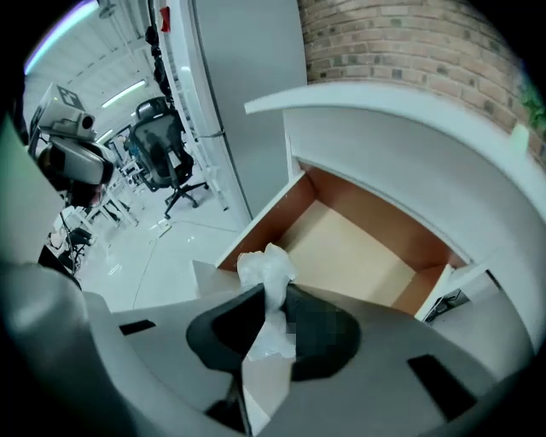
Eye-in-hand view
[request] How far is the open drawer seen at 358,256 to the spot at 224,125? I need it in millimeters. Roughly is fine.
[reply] 640
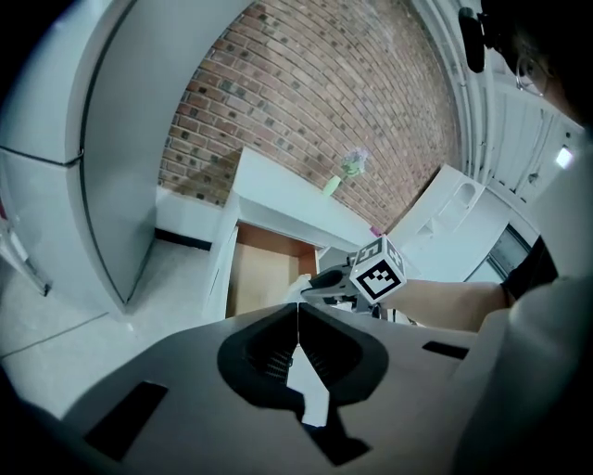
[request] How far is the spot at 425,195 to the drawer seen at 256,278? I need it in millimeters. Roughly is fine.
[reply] 2060
